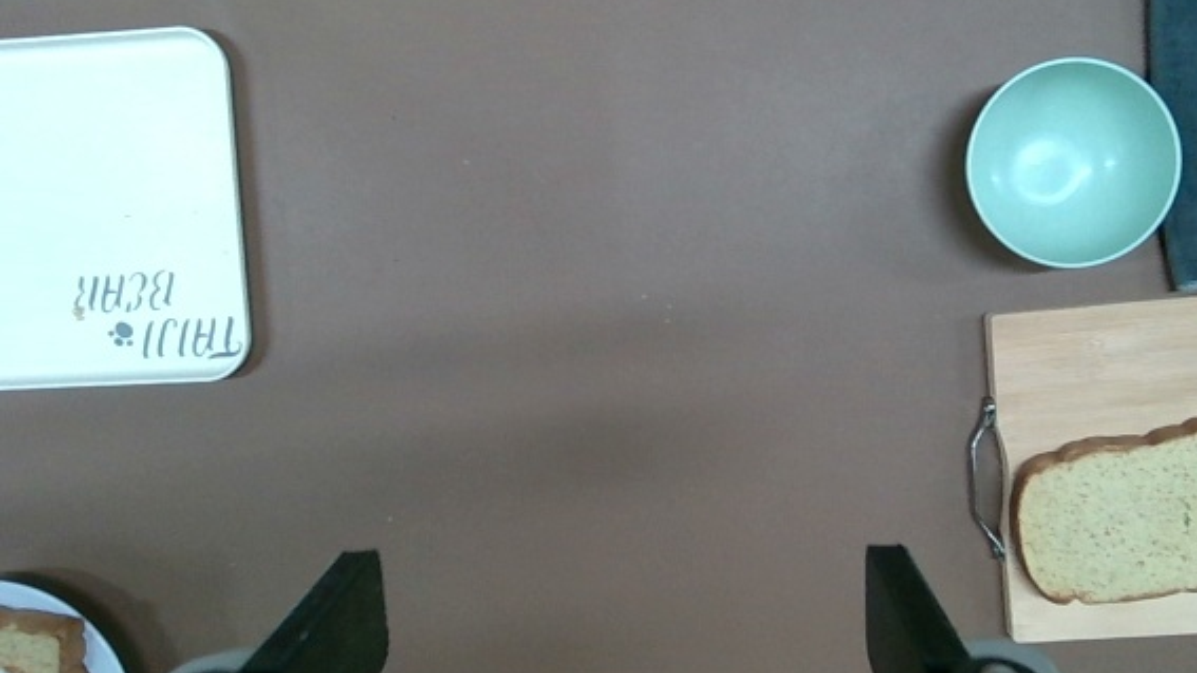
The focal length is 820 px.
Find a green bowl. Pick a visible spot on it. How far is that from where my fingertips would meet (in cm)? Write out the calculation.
Where the fingertips would meet: at (626, 560), depth ≈ 16.4 cm
Green bowl: at (1077, 148), depth ≈ 55.3 cm
Ahead = object depth − fingertip depth = 55.3 − 16.4 = 38.9 cm
Right of the fingertips ≈ 28.1 cm
Down from the fingertips ≈ -13.7 cm
Straight-line distance = √(ahead² + right² + down²) = √(38.9² + 28.1² + (-13.7)²) = 49.9 cm
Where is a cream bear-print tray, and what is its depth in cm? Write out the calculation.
Position in the image: (123, 290)
Edge pixels: (111, 35), (126, 382)
Apparent span = √((126 − 111)² + (382 − 35)²) = 347 px
True span ≈ 26.7 cm
Depth = focal length × true span ÷ apparent span = 820 × 26.7 ÷ 347 = 63.1 cm
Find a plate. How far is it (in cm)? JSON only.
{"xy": [106, 669], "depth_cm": 60.7}
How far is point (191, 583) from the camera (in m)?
0.633
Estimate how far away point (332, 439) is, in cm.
61.8
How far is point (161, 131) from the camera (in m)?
0.615
